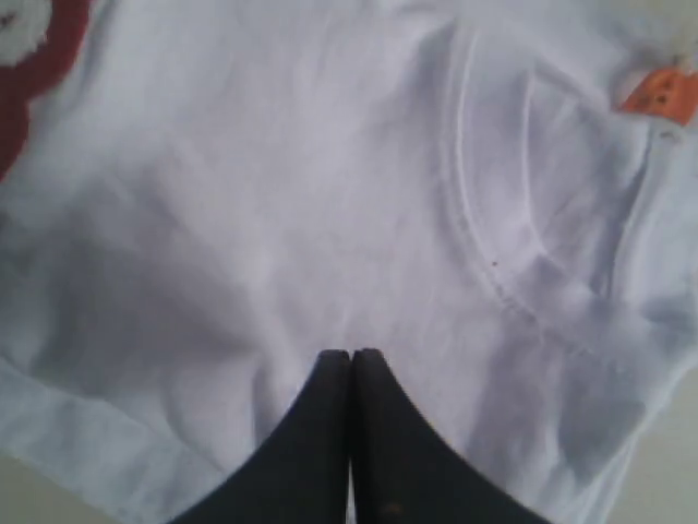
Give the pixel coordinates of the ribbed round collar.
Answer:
(491, 274)

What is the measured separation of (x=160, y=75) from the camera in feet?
0.596

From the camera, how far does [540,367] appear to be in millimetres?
180

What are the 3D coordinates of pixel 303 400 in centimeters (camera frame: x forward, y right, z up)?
(9.3, -0.7, -2.7)

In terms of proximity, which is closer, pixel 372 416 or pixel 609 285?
pixel 372 416

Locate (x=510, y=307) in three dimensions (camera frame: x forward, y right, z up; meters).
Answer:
(0.182, 0.055, -0.022)

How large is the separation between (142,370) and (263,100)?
0.103 metres

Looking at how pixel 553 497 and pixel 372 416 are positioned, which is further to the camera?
pixel 553 497

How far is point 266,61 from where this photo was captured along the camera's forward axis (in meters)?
0.181

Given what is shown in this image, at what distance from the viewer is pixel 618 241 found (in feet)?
0.583

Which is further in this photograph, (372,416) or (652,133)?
(652,133)

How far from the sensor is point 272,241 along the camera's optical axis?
18.5 cm

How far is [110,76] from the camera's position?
0.182m

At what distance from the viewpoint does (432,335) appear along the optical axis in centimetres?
18.3

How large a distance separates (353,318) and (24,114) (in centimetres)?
13.1

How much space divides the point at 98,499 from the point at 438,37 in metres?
0.193

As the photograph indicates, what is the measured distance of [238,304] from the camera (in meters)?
0.184

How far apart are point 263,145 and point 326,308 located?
0.060m
